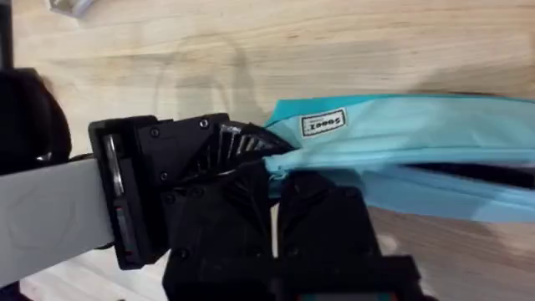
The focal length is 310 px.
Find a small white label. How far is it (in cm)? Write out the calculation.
Location: (323, 125)
Edges: (300, 127), (345, 118)
Apparent size = √((345 − 300)² + (127 − 118)²) = 46 px
True size ≈ 3.1 cm
Distance = focal length × true size ÷ apparent size = 310 × 3.1 ÷ 46 = 20.9 cm
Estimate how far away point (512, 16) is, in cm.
23.4
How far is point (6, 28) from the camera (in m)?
0.653
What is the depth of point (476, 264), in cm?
25.4
